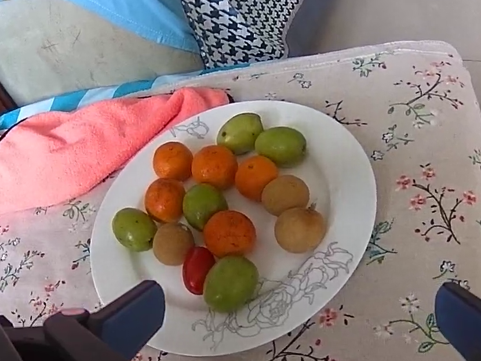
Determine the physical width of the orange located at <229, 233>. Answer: 3.2 cm.
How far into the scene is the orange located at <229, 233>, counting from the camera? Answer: 25.1 cm.
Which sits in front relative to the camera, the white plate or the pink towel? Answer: The white plate.
